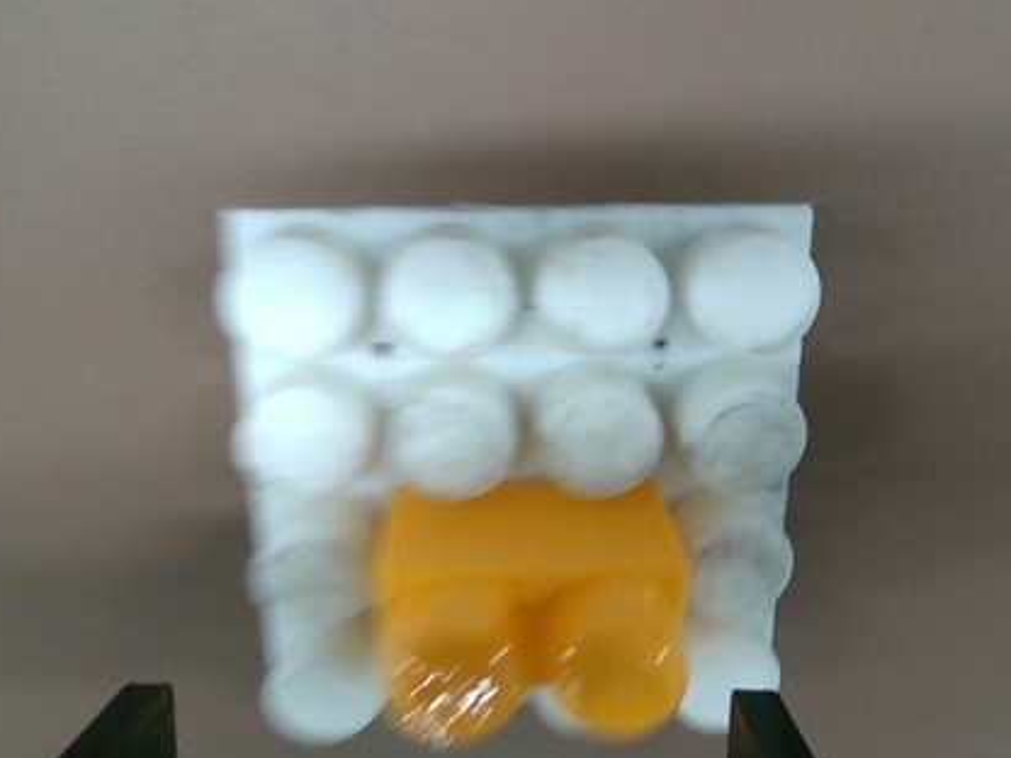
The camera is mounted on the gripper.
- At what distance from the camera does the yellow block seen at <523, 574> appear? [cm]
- 18.9 cm
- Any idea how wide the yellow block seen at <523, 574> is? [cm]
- 6.2 cm
